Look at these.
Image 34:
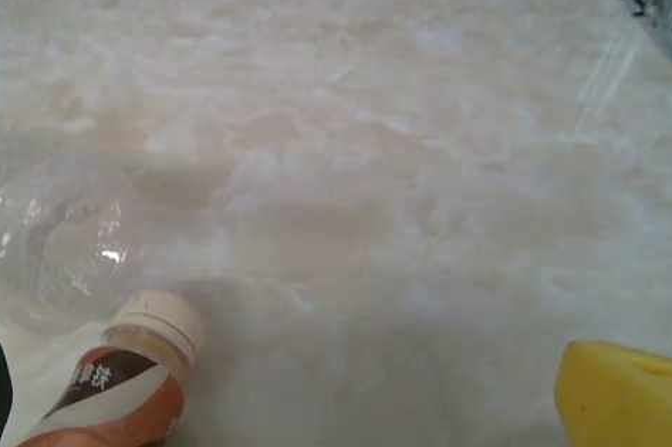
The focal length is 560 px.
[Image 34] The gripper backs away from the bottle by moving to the right.
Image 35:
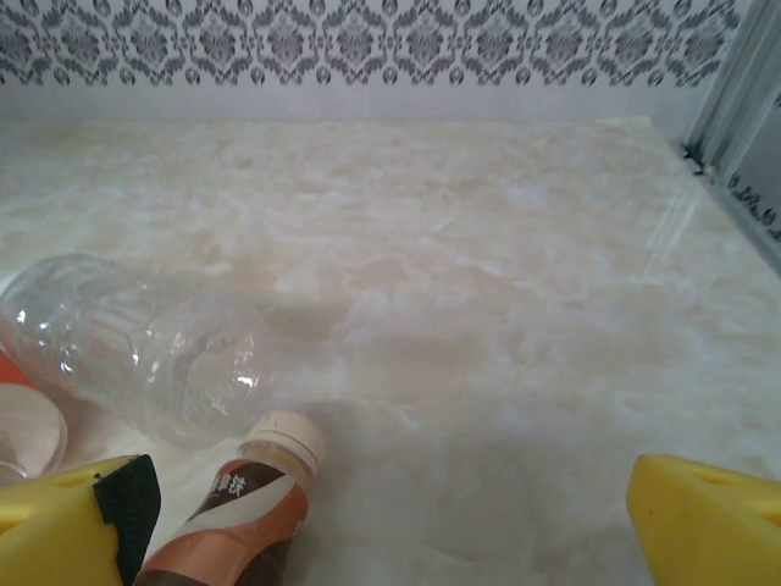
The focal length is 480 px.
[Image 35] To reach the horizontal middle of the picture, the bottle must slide right.
